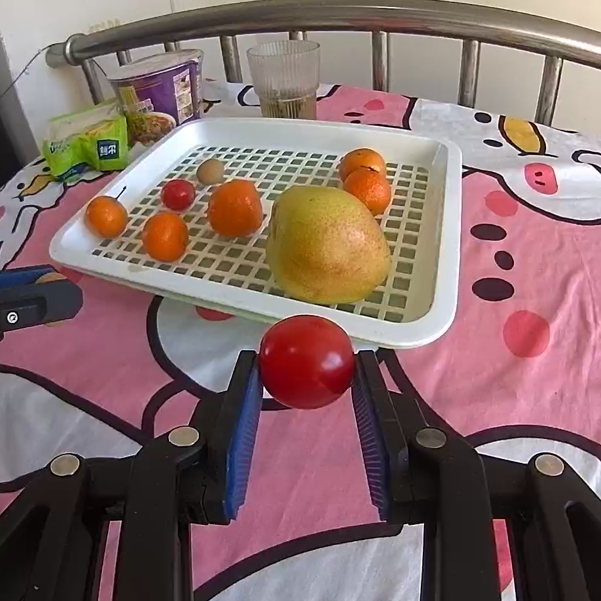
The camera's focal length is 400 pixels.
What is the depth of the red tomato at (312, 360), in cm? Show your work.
True size ≈ 2.7 cm
Edges: (260, 366), (353, 357)
Apparent size = √((353 − 260)² + (366 − 357)²) = 93 px
Distance = focal length × true size / apparent size = 400 × 2.7 / 93 = 11.6 cm
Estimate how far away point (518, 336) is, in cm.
23.2
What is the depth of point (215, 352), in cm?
24.6
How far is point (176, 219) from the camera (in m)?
0.28
